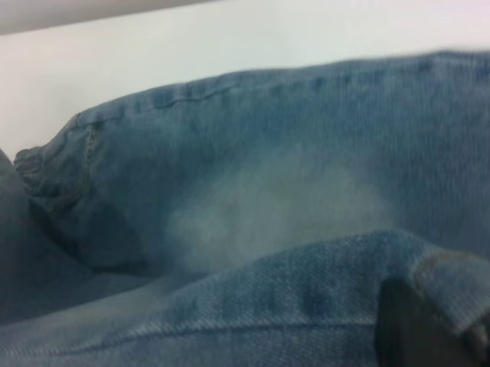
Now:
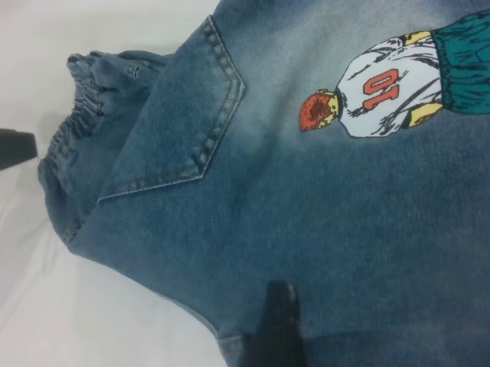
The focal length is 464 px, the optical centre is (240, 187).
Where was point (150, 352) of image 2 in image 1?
out of view
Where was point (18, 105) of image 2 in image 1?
out of view
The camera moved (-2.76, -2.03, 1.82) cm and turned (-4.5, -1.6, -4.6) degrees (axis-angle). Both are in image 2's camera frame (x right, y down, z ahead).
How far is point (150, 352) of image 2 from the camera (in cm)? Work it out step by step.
Same point in image 1: out of view, so can't triangulate
Depth ≈ 34.6 cm
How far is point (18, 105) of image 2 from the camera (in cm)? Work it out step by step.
Same point in image 1: out of view, so can't triangulate
Depth ≈ 57.6 cm
